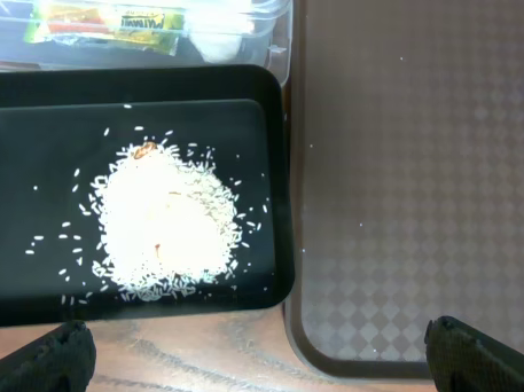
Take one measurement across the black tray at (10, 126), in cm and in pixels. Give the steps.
Real span ≈ 19.1 cm
Opposite edges: (81, 71), (97, 318)
Span in pixels = √((97 − 81)² + (318 − 71)²) = 248 px
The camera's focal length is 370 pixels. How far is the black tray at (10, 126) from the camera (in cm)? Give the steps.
Distance from the camera = focal length × real span / span in pixels = 370 × 19.1 / 248 = 28.5 cm
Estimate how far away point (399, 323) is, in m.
0.30
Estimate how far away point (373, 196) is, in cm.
31.9
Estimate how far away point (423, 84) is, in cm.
34.0
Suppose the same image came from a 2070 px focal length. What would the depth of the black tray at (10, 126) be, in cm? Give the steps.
Distance from the camera = focal length × real span / span in pixels = 2070 × 19.1 / 248 = 159.4 cm
